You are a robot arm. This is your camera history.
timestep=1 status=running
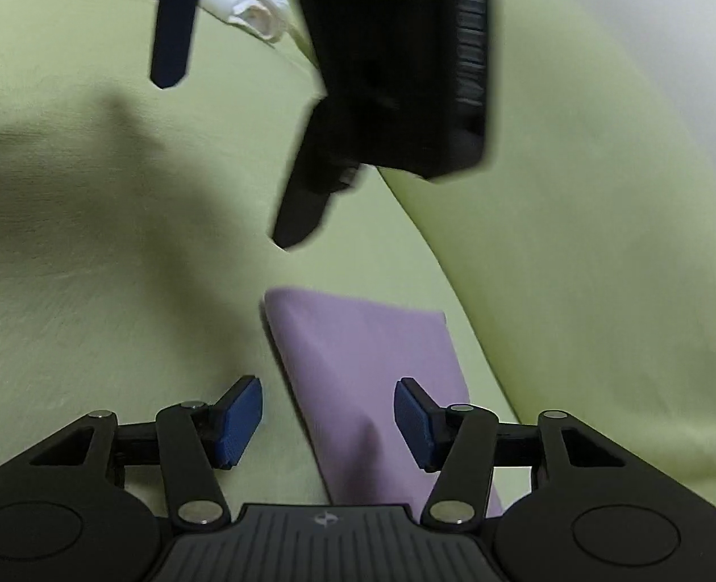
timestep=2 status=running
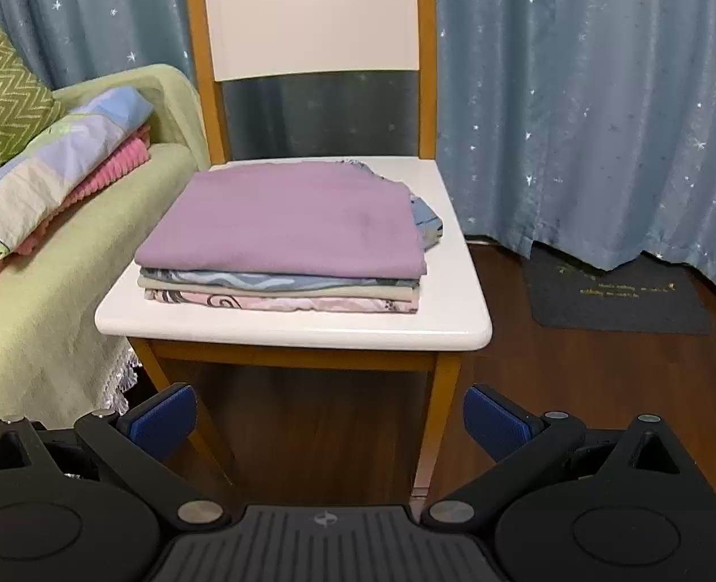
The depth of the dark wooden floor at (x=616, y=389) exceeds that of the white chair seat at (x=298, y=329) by 43.9 centimeters.
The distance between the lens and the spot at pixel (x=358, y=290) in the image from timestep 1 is 28.9 centimeters.
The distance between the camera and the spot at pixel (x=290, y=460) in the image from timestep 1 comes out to 15.9 centimeters.
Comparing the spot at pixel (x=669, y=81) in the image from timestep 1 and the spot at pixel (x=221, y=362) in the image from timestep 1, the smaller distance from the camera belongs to the spot at pixel (x=221, y=362) in the image from timestep 1.
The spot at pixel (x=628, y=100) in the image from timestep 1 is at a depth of 38.5 centimeters.
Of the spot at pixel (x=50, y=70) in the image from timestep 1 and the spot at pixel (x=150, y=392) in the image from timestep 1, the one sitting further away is the spot at pixel (x=50, y=70) in the image from timestep 1.
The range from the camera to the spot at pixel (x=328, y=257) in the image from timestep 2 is 34.5 centimeters.
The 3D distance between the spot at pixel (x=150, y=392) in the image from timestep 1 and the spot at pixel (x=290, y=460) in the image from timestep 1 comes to 6.4 centimeters.
